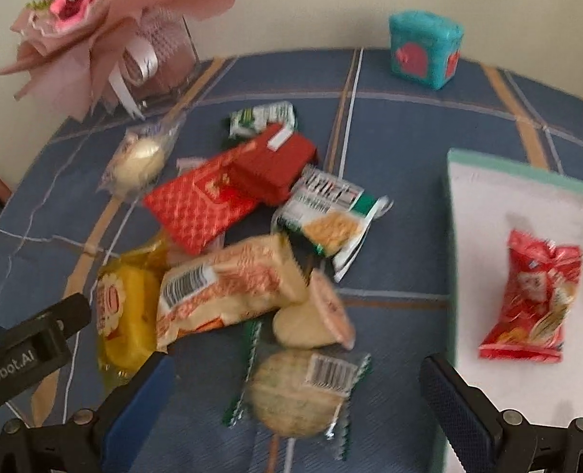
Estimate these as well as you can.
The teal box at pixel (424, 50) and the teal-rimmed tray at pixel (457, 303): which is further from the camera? Of the teal box at pixel (424, 50) and the teal-rimmed tray at pixel (457, 303), the one with the larger depth is the teal box.
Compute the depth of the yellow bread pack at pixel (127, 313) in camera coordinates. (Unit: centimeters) The estimated depth of the yellow bread pack at pixel (127, 313) from the camera is 15.5 centimetres.
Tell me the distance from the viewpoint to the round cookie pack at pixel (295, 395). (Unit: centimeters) The camera's distance to the round cookie pack at pixel (295, 395) comes out to 13.9 centimetres.
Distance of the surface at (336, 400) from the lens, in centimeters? The camera is separated from the surface at (336, 400) by 13.6 centimetres.
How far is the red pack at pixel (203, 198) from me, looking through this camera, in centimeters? From the lens, the red pack at pixel (203, 198) is about 20.0 centimetres away.
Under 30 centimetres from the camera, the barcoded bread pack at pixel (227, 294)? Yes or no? yes
